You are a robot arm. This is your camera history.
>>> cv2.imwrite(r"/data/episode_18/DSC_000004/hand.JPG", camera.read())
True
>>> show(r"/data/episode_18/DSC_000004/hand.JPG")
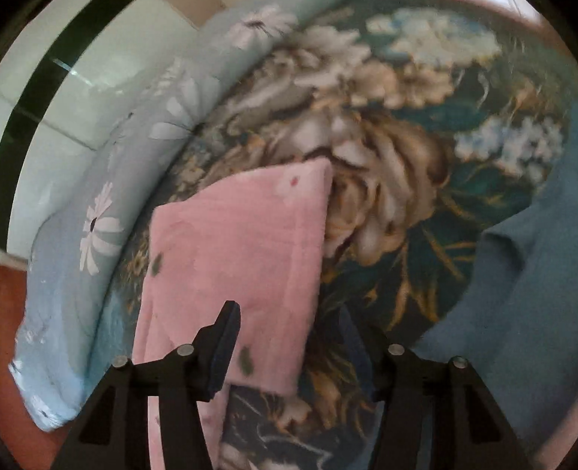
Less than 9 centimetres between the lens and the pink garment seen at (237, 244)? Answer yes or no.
No
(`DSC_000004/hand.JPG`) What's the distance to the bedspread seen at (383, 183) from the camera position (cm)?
15.9
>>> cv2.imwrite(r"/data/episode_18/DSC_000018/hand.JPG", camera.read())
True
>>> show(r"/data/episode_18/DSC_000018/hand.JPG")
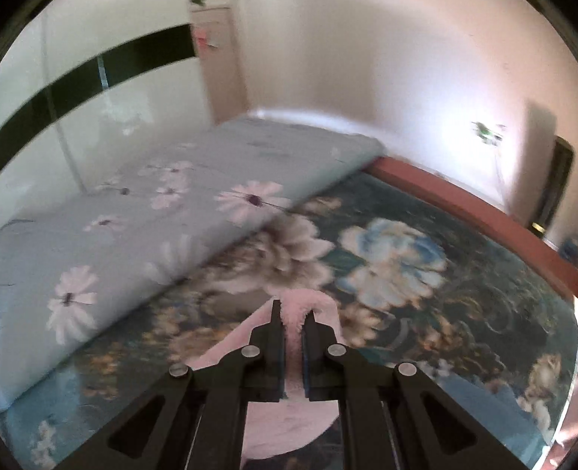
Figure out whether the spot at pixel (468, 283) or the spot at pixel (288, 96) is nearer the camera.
spot at pixel (468, 283)
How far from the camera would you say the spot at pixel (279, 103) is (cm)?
233.7
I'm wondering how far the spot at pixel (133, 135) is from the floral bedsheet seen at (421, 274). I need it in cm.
162.0
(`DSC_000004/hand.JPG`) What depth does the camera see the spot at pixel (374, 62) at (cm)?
20.2
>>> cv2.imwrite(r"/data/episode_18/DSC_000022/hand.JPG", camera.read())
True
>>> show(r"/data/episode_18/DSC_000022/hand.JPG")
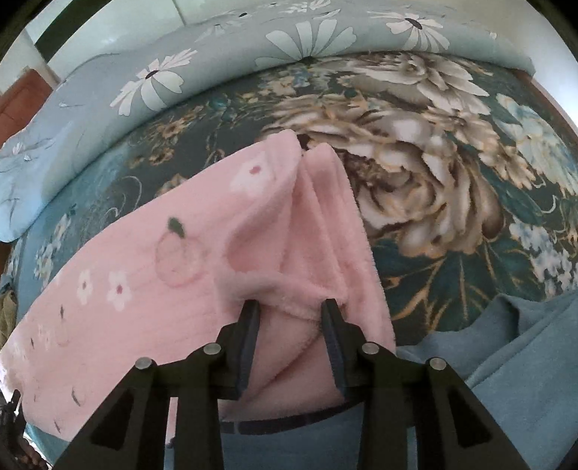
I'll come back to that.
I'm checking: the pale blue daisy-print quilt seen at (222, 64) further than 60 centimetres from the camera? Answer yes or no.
No
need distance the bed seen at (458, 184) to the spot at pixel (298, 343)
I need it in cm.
18.2
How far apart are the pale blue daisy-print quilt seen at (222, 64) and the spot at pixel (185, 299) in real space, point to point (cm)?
32.4
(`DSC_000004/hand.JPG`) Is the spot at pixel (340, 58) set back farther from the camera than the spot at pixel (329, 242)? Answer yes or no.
Yes
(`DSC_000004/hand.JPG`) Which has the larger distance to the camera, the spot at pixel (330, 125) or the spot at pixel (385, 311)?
spot at pixel (330, 125)
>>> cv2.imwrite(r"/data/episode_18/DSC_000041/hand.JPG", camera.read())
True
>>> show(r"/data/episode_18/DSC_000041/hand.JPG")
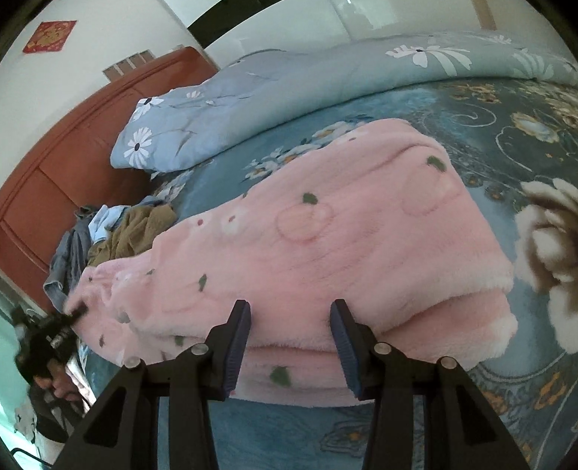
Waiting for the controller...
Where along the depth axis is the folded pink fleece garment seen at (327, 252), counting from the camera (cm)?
13.1
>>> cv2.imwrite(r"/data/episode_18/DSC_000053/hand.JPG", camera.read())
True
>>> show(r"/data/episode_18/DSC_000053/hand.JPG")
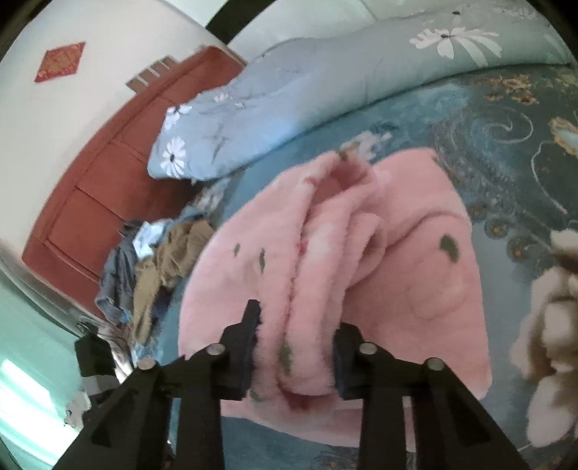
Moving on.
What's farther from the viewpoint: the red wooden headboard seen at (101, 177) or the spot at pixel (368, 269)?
red wooden headboard seen at (101, 177)
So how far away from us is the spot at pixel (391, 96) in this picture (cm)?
33.5
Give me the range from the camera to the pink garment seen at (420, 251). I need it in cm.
11.4
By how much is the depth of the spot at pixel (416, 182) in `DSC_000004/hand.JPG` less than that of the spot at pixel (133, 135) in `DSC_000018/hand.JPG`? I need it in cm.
98.3
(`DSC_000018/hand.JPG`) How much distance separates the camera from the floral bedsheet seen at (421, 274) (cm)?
30.4
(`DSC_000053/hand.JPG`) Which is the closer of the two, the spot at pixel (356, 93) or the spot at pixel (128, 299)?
spot at pixel (356, 93)
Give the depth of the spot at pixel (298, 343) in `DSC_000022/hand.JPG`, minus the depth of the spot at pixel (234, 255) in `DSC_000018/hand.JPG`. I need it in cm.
-29.0
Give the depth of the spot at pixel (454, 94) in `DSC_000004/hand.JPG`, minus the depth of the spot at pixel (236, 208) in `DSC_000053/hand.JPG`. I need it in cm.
-37.3
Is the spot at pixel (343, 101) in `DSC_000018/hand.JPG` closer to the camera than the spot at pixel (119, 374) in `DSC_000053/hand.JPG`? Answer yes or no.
No
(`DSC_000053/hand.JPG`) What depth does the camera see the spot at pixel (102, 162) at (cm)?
75.1
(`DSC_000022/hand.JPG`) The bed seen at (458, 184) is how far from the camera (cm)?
15.7
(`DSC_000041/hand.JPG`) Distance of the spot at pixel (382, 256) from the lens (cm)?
11.1
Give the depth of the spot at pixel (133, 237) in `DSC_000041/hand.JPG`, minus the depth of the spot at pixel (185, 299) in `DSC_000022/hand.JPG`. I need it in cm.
27.9
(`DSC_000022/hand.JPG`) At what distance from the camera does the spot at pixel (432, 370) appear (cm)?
5.9
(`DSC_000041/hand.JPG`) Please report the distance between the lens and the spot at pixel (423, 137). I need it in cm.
14.0
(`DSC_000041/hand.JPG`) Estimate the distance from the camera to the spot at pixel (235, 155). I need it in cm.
51.8
